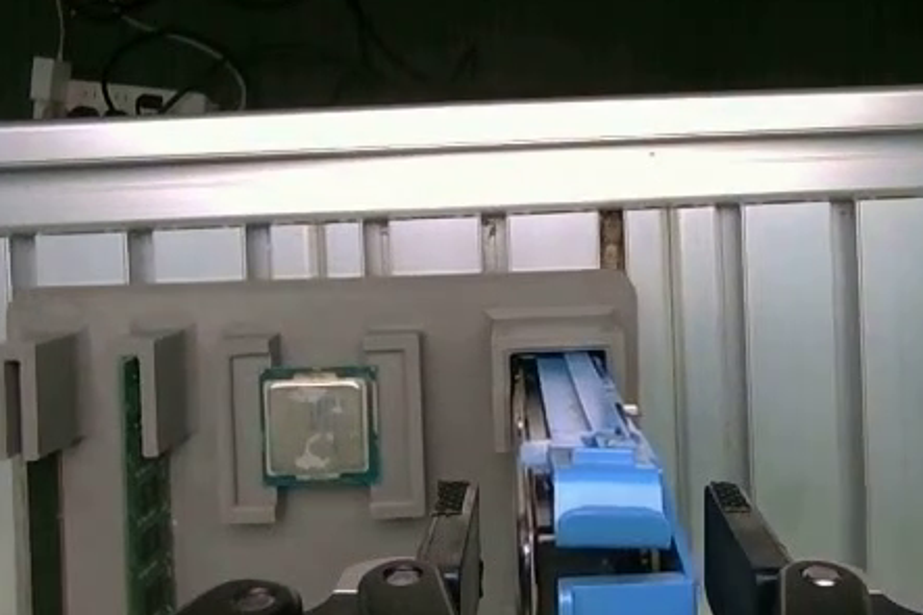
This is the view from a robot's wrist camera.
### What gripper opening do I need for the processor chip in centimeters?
3.4 centimeters.

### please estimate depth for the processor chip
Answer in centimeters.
26.0 centimeters.

